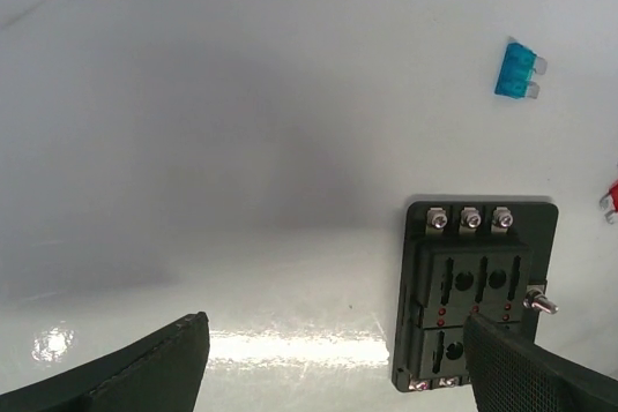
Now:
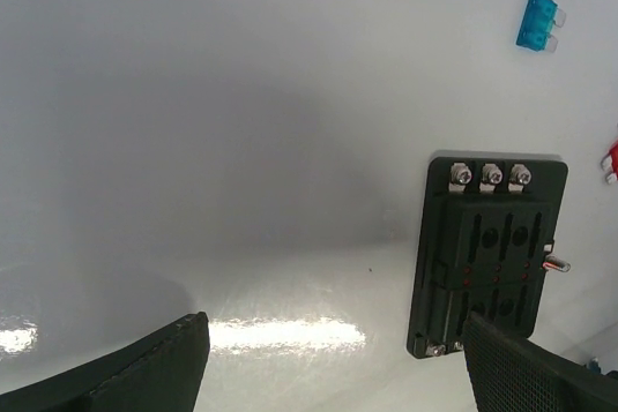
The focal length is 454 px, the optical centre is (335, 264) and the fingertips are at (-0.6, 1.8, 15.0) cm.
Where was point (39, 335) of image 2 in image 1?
[72, 343]
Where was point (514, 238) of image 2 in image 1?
[491, 280]
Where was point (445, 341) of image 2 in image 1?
[424, 377]
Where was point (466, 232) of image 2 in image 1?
[438, 275]
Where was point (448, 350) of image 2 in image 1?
[432, 385]
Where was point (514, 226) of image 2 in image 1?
[490, 269]
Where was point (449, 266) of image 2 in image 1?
[423, 306]
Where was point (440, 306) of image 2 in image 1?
[416, 344]
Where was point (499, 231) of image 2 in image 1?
[474, 274]
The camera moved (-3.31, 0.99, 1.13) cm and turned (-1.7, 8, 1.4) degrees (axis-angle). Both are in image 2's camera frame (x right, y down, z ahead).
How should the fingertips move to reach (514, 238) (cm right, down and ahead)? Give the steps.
Match in image 1: (491, 280)
Lens distortion: small
Corrected for the turn = (491, 280) rotated by (1.7, -8, -1.4) degrees = (423, 263)
Parallax in x = 423 - 514 = -91 px
Pixels from centre = 423 - 335 = 88 px
Depth = (focal length · move right - pixels from centre · move ahead) / parallax = (454 · (-3.31) - 88 · 1.13) / (-91) = (-1502.74 - 99.44) / (-91) = -1602.18 / (-91) = 17.6 cm
Right of the camera = (x - centre x) · depth / focal length = (514 - 335) · 17.6 / 454 = 6.9 cm
Down from the camera = (y - centre y) · depth / focal length = (238 - 264) · 17.6 / 454 = -1.0 cm
Offset = (right, down, depth) - fingertips = (6.9, -1.0, 17.6) - (-0.6, 1.8, 15.0) = (7.5, -2.8, 2.6) cm
Is that point where the fingertips would close? no
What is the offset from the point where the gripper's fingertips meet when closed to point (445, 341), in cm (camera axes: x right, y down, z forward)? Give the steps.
Match in image 1: (424, 377)
Lens distortion: small
Corrected for the turn = (424, 377) rotated by (1.7, -8, -1.4) degrees = (362, 360)
Parallax in x = 362 - 445 = -83 px
Pixels from centre = 362 - 335 = 27 px
Depth = (focal length · move right - pixels from centre · move ahead) / parallax = (454 · (-3.31) - 27 · 1.13) / (-83) = (-1502.74 - 30.51) / (-83) = -1533.25 / (-83) = 18.5 cm
Right of the camera = (x - centre x) · depth / focal length = (445 - 335) · 18.5 / 454 = 4.5 cm
Down from the camera = (y - centre y) · depth / focal length = (341 - 264) · 18.5 / 454 = 3.1 cm
Offset = (right, down, depth) - fingertips = (4.5, 3.1, 18.5) - (-0.6, 1.8, 15.0) = (5.1, 1.3, 3.5) cm
Is that point where the fingertips would close? no
